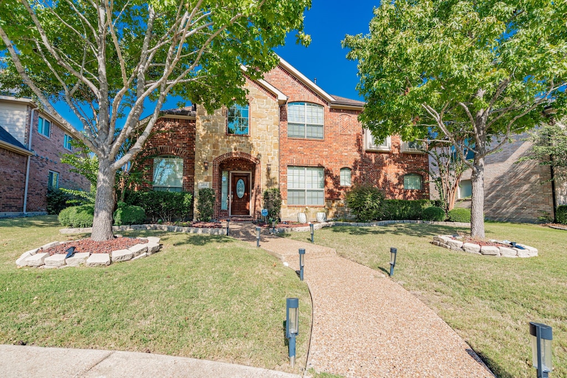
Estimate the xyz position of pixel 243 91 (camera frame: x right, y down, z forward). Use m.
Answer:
(-1.33, -3.30, 8.62)

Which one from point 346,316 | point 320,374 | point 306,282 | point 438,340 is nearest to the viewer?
point 320,374

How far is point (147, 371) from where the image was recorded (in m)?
2.65

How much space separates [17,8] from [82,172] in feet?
18.2

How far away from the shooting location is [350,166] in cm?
1505

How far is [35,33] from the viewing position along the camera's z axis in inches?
248

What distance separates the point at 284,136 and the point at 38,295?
1197 centimetres

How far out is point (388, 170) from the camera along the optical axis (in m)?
15.8

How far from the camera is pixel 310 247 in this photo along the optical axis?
7.96 metres

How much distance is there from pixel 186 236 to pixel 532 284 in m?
9.07

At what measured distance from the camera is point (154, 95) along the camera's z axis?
1071 centimetres

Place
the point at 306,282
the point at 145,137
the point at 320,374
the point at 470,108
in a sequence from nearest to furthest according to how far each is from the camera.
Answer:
the point at 320,374 → the point at 306,282 → the point at 145,137 → the point at 470,108

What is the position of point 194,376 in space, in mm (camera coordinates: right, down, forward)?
(-913, 1916, 2609)

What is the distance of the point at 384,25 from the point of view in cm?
802

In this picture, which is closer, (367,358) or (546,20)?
(367,358)

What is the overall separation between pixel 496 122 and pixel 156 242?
12181 mm

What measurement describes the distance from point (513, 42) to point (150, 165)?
46.5 ft

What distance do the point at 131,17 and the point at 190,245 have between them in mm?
8488

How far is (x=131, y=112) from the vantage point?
22.9 feet

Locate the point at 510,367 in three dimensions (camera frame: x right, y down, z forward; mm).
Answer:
(2640, 2077, 2969)

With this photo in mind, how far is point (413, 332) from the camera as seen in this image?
3742 mm

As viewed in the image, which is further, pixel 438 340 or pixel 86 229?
pixel 86 229

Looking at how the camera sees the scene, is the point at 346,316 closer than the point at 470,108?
Yes
